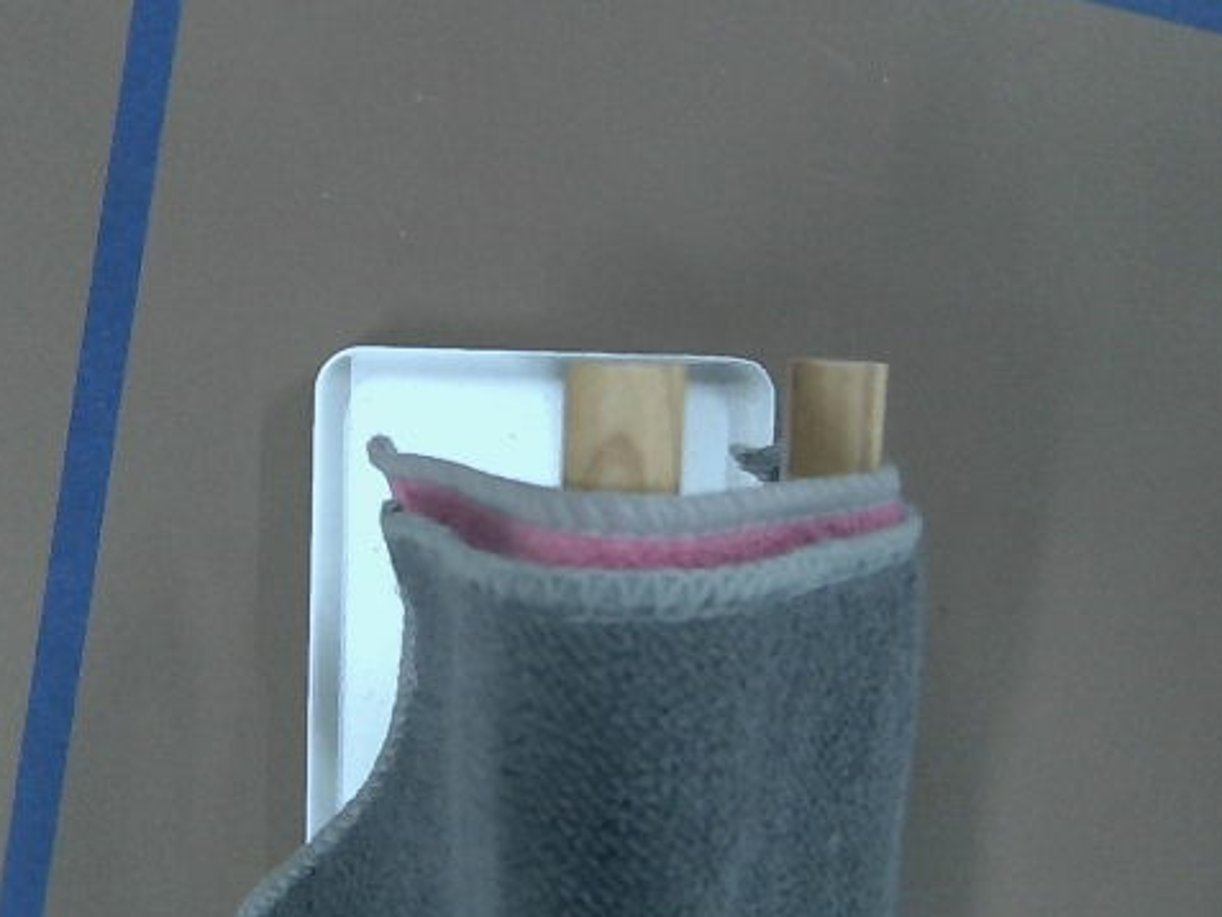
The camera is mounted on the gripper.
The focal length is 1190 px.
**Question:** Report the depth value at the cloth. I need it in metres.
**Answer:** 0.137m

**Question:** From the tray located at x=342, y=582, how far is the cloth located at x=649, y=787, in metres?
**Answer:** 0.144m

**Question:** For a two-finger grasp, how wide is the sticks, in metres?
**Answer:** 0.014m

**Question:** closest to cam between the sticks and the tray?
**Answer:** the sticks

